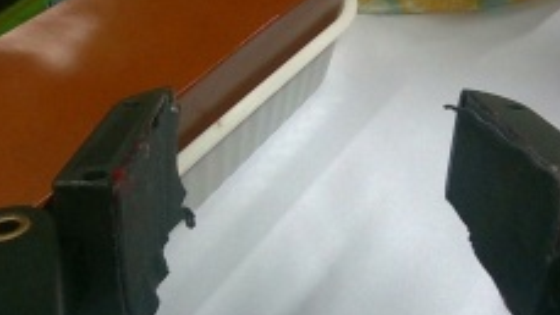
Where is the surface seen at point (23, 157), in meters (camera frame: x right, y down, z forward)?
(-0.055, 0.000, 0.111)

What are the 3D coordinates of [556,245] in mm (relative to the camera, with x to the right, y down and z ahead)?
(38, 12, 75)

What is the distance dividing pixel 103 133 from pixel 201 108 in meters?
0.056

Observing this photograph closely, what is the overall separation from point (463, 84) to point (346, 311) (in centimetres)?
11.0

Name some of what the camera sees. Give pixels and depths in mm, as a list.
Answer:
- box (52, 86): 123 mm

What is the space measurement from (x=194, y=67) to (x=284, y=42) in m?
0.035

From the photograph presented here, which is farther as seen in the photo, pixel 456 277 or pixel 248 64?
pixel 456 277

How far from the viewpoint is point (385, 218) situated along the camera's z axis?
181 mm

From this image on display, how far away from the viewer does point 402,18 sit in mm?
238

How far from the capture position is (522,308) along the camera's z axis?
3.28 inches

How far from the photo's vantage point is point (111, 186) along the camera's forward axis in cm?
6.7

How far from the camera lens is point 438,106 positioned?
21.2cm

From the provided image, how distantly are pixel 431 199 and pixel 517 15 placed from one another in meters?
0.117

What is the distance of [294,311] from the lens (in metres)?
0.161

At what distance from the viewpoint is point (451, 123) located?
20.7 centimetres

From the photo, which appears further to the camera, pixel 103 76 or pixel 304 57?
pixel 304 57

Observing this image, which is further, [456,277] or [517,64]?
[517,64]

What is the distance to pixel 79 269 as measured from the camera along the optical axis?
0.072 m
